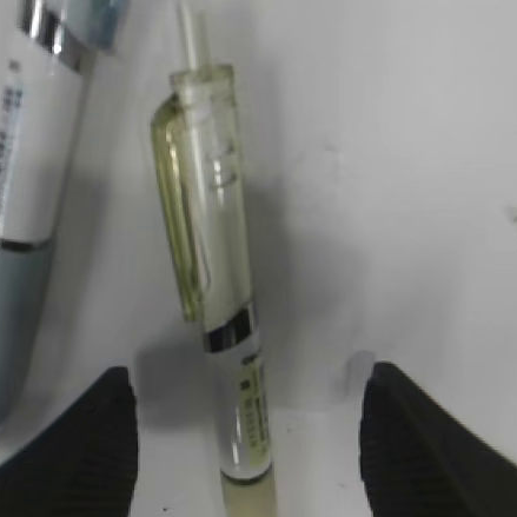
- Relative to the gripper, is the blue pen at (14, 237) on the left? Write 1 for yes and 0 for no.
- 1
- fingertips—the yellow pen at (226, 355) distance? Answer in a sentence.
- Distance from the claw tips to the yellow pen at (226, 355) is estimated at 16 mm.
